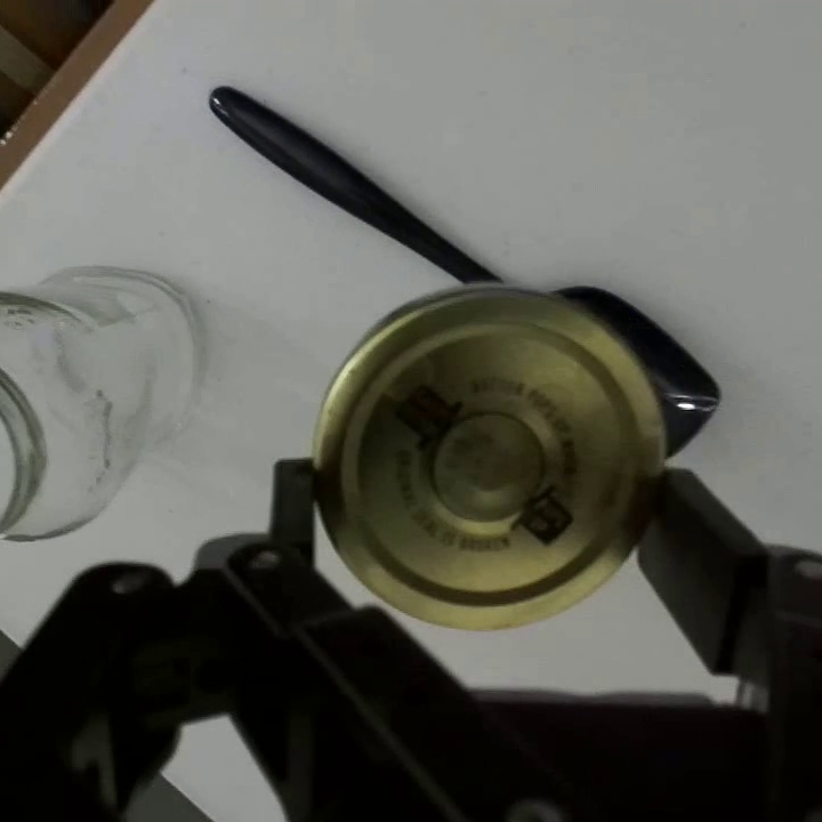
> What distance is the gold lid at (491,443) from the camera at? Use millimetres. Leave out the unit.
160
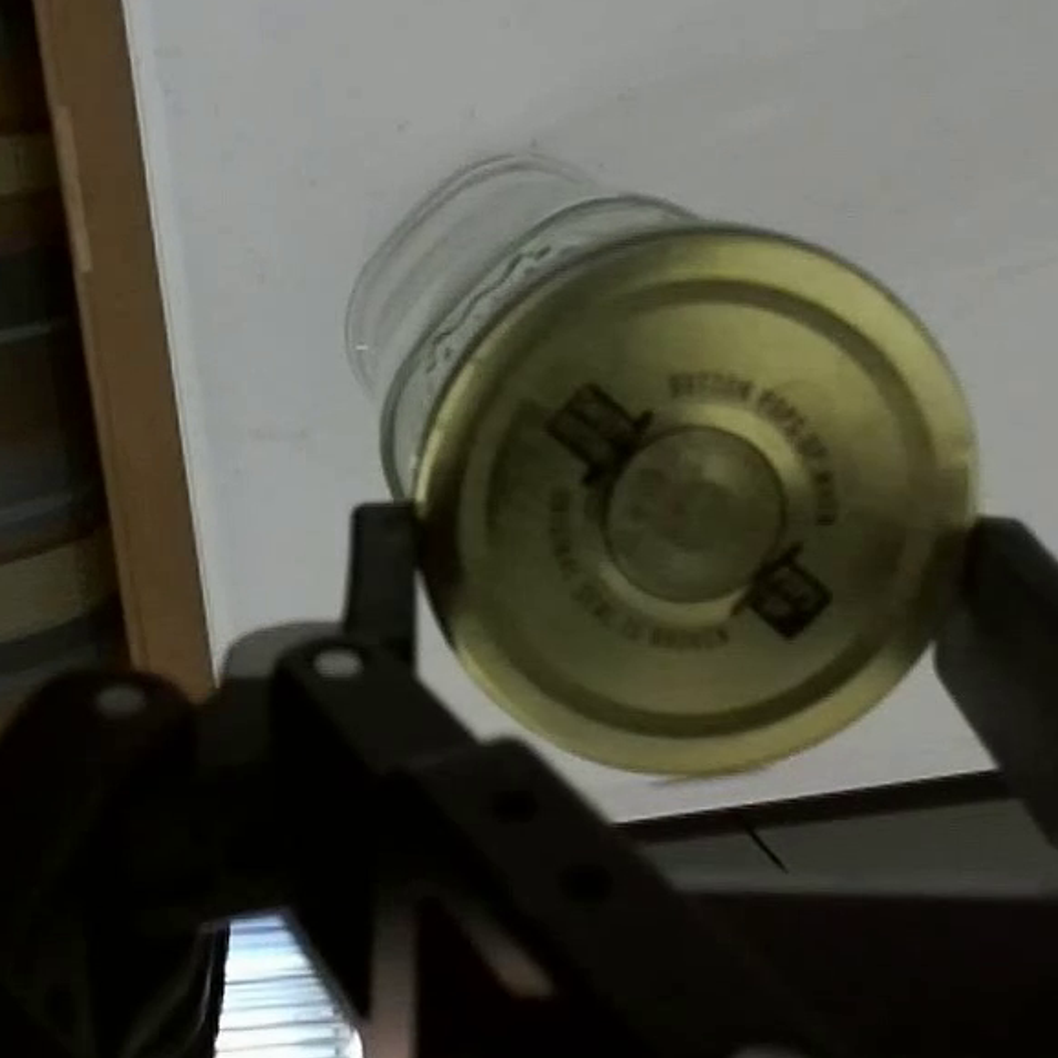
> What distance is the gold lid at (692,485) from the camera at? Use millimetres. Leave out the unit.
156
